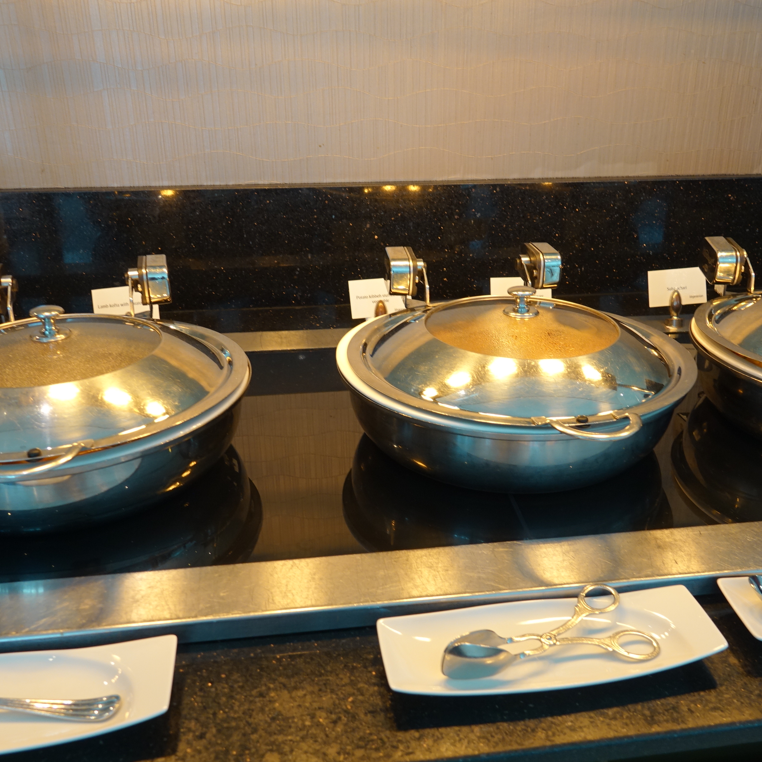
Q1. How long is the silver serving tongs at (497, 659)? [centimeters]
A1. 17.9 cm.

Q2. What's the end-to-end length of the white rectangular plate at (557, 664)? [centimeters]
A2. 29.6 cm.

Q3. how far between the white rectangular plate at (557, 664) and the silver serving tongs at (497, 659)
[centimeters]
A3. 5.7 cm.

